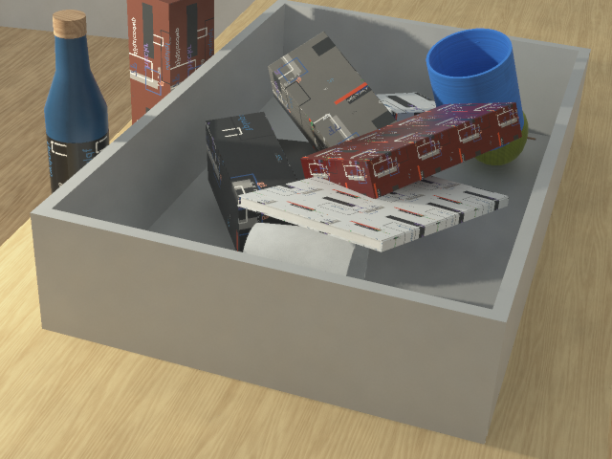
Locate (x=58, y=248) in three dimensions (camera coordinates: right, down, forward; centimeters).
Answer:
(-20.8, 1.6, 88.5)

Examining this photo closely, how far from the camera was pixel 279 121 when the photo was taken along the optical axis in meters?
1.32

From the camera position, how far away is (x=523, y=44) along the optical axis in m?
1.28

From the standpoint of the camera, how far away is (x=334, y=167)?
0.96 metres

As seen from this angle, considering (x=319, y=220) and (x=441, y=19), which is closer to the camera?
(x=319, y=220)

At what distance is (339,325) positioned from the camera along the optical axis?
0.83 metres

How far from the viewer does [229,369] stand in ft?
2.91

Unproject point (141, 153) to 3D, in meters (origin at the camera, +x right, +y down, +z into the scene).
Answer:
(-0.162, -0.075, 1.031)

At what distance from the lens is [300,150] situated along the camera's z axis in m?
1.24

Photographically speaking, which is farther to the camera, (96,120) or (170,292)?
(96,120)

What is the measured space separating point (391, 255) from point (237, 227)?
16.2cm

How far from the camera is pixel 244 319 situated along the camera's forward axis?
85.6cm

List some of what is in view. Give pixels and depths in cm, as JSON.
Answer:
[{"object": "book", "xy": [374, 215], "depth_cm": 88.0}]

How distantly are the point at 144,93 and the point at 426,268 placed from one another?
1.372ft

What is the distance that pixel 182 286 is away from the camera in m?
0.86

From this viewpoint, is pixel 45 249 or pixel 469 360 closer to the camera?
pixel 469 360

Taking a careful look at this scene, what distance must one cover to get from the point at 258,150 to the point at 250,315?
9.75 inches

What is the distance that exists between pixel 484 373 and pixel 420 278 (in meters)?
0.24
